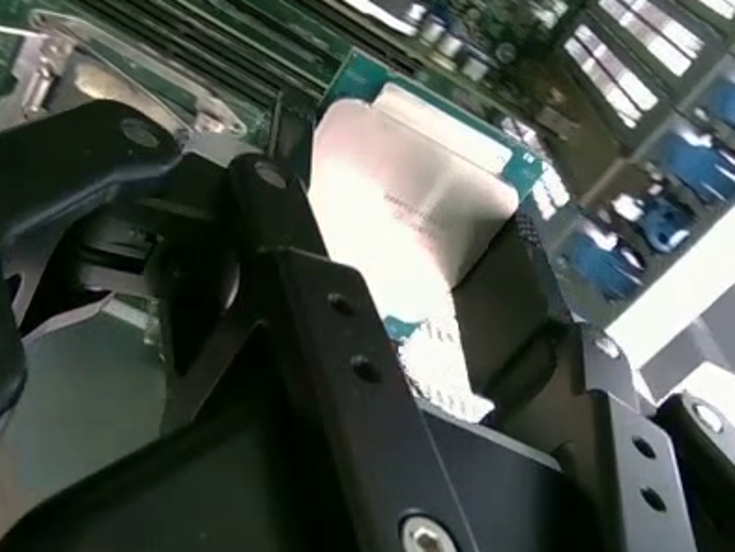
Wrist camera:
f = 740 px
Q1. Which one is more distant from the lens: pixel (584, 412) or the cpu at pixel (408, 184)?
A1. cpu at pixel (408, 184)

Q2. How much distance separates the camera from pixel (606, 242)? (Unit: centimetres) No need to be exact. Digits only.
A2. 24

Q3. Give an estimate of the distance between the cpu at pixel (408, 184) and pixel (212, 543). (Unit: centimetres) No need to be exact. Digits only.
A3. 9

Q4. Pick the farther one: pixel (479, 315) or pixel (642, 57).
A4. pixel (642, 57)

Q5. Tell me whether pixel (440, 195) is closer to the camera than pixel (496, 450).
A5. No

